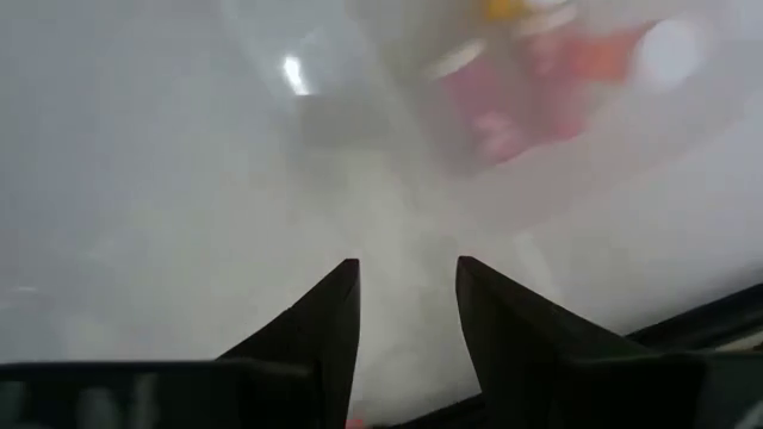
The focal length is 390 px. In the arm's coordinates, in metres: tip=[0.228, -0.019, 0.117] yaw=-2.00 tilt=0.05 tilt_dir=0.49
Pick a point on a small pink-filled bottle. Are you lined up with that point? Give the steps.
Small pink-filled bottle: at (465, 72)
Spot straight below the gripper: (406, 174)
Gap right in the picture ≈ 0.031 m
Gap up in the picture ≈ 0.057 m
Picture right, in the arm's axes = (cos(yaw), sin(yaw)) = (cos(-2.00), sin(-2.00)) = (-0.416, -0.909)
Picture up, in the arm's axes = (-sin(yaw), cos(yaw)) = (0.909, -0.416)
Move = gap right × picture right + gap up × picture up = 0.031 × (-0.416, -0.909) + 0.057 × (0.909, -0.416) = (0.039, -0.052) m
Target = tip + move = (0.228, -0.019) + (0.039, -0.052) = (0.267, -0.071) m
Distance to move = √(0.039² + (-0.052)²) = 0.065 m
Lined up (within 0.02 m)? 0.065 ≥ 0.02, so no
